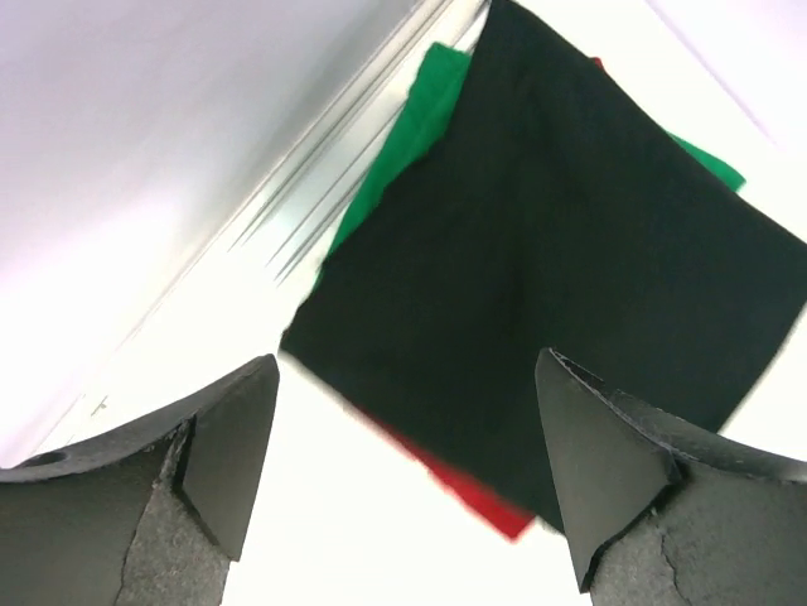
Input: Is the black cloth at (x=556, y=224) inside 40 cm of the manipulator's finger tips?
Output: Yes.
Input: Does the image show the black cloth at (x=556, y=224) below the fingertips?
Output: No.
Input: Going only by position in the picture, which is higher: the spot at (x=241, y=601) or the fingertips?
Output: The fingertips.
